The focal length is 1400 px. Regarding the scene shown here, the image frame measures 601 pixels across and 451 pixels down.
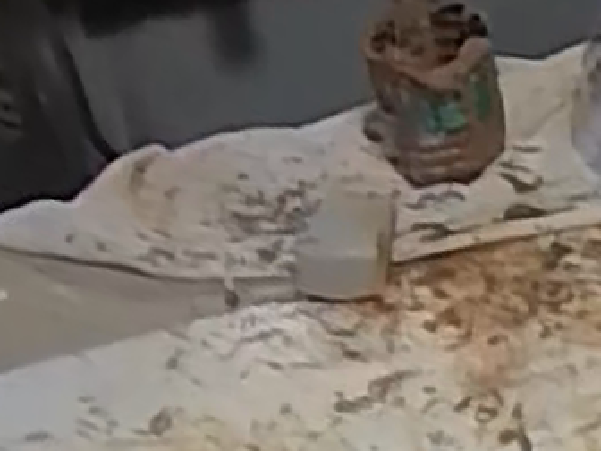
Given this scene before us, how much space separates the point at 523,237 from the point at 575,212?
1.20 inches

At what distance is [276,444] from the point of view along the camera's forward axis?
0.594 meters

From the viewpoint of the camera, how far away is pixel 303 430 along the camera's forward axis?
0.596 m

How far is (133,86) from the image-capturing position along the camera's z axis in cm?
180.6

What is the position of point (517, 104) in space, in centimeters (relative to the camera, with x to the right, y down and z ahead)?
(11.6, -6.5, 74.2)

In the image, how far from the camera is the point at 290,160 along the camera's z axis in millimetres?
752

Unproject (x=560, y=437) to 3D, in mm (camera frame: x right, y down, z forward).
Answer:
(106, 87, 564)

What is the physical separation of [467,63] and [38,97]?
113.7 cm

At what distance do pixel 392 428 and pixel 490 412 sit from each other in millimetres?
42

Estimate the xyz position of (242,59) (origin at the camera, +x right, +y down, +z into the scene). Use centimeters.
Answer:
(-6.9, -20.3, 175.1)

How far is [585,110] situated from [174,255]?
228mm

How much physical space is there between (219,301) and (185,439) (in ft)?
0.310

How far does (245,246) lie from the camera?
70.4 centimetres

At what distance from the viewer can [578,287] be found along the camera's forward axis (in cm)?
63.4

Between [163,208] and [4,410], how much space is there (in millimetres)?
153

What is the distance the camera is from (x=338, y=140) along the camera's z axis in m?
0.761

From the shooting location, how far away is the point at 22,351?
2.225 ft

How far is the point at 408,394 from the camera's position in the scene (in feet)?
1.968
